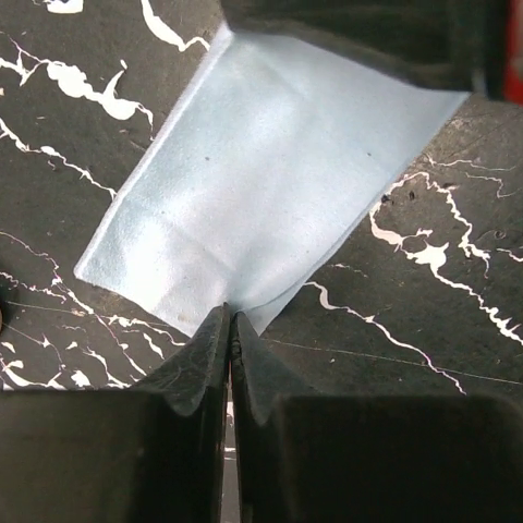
Work out how far the gripper fingertips are from the light blue cloth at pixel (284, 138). Reply in plain English. The straight-line distance between the gripper tips and the light blue cloth is 6.3 centimeters.
